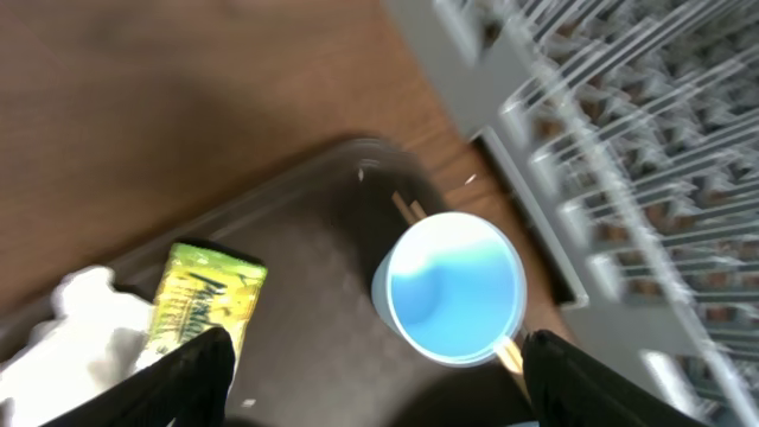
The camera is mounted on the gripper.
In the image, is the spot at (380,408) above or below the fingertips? below
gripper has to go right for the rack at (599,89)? yes
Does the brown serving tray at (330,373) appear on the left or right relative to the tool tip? left
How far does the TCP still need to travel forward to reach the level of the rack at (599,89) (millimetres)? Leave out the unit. 291
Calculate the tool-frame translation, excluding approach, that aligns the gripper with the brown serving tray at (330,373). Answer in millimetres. left by 34 and down by 133
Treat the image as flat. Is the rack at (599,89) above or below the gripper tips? above
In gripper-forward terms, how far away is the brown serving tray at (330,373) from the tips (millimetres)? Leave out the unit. 111
